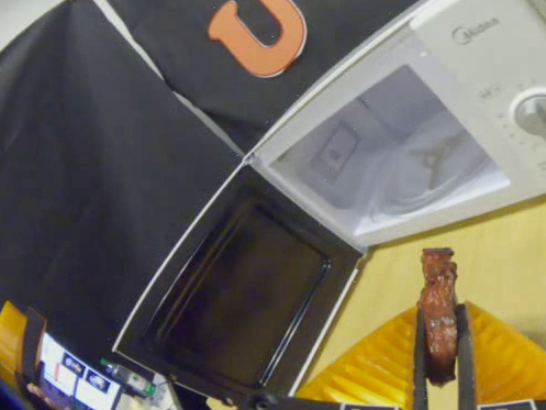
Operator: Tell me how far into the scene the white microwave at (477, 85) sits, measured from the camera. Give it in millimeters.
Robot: That's 208 millimeters.
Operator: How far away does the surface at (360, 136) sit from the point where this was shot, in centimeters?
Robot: The camera is 65.1 centimeters from the surface at (360, 136).
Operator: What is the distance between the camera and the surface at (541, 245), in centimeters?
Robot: The depth is 26.3 centimeters.
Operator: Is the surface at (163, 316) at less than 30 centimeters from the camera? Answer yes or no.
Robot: No
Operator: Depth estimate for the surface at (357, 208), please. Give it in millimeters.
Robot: It's about 563 millimeters away.
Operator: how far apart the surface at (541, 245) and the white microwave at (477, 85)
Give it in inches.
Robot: Best guess: 7.6 inches.
